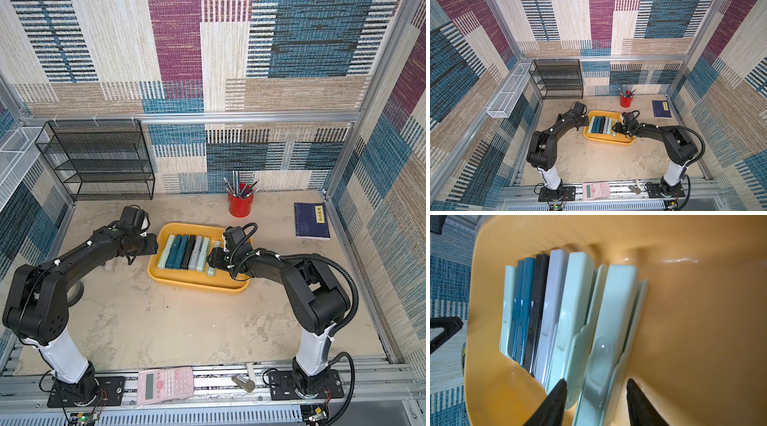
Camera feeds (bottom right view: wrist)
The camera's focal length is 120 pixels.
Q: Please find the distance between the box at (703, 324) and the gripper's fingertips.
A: The distance from the fingertips to the box at (703, 324) is 89 mm.
